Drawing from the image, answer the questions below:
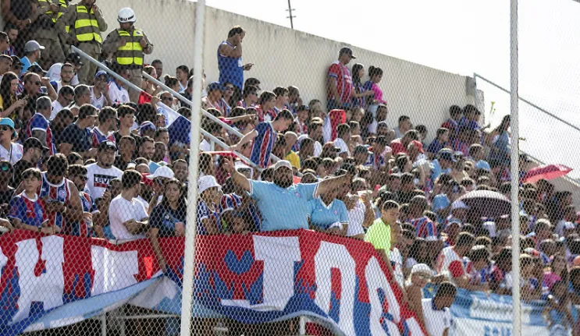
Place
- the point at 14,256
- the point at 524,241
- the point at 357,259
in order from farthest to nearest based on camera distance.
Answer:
the point at 524,241, the point at 357,259, the point at 14,256

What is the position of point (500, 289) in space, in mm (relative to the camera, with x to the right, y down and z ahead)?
(1799, 1039, 18000)

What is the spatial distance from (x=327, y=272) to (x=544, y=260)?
5341 millimetres

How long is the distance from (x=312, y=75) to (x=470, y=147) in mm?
2104

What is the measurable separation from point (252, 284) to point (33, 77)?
3.70m

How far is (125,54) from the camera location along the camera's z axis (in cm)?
2123

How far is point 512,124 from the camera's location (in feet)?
54.9

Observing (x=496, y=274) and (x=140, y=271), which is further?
(x=496, y=274)

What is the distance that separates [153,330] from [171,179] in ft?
3.90

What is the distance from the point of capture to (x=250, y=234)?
15.3 m

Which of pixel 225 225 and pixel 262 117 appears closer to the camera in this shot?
pixel 225 225

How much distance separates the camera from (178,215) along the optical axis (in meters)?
15.2

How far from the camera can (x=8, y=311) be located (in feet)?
44.1

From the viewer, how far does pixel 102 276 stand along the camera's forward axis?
14.5 metres

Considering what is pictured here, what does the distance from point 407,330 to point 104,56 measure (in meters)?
5.76

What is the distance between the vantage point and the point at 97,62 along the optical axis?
20.1 meters

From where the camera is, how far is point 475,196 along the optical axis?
20.3 m

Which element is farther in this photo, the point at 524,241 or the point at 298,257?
the point at 524,241

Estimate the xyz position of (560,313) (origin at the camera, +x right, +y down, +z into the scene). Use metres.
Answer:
(2.43, 1.31, 18.91)

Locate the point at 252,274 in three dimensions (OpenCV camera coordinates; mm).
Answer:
(-270, 772, 15219)

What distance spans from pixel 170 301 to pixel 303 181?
2.63 m

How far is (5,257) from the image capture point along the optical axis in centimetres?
1354

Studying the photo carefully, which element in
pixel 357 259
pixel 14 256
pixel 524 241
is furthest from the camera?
pixel 524 241
